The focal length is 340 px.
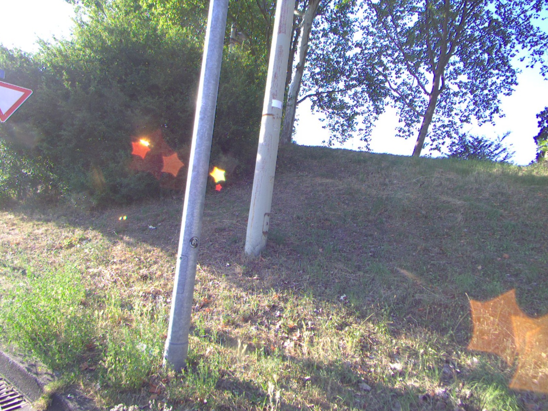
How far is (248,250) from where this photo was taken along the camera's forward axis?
554 centimetres

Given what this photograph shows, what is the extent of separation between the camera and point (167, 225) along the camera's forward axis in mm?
7002

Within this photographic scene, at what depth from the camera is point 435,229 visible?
6770 mm

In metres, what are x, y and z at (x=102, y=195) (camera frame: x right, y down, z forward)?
(-4.04, -0.23, 7.92)

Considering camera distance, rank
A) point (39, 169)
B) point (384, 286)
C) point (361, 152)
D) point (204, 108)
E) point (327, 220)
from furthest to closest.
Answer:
point (361, 152) > point (39, 169) > point (327, 220) > point (384, 286) > point (204, 108)

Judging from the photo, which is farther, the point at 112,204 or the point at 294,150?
the point at 294,150

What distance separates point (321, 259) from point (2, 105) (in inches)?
262

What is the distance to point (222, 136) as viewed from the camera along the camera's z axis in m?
10.2

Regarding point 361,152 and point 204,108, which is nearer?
point 204,108

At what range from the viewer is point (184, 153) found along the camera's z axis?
9029 mm

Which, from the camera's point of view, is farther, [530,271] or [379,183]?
[379,183]

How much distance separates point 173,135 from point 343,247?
5776 mm

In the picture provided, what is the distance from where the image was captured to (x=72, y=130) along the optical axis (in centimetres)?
838

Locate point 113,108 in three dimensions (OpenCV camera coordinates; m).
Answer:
(-3.98, -2.31, 8.39)

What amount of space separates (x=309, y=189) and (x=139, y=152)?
188 inches

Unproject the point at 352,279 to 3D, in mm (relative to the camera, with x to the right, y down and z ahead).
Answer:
(1146, 1030, 4894)

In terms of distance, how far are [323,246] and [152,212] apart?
168 inches

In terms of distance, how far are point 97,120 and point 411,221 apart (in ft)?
25.1

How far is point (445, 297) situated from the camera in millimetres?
4254

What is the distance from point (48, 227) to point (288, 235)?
5704 millimetres

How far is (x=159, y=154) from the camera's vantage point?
29.2ft

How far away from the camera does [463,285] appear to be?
4.57 m

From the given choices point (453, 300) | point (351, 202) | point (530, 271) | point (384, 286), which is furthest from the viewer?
point (351, 202)
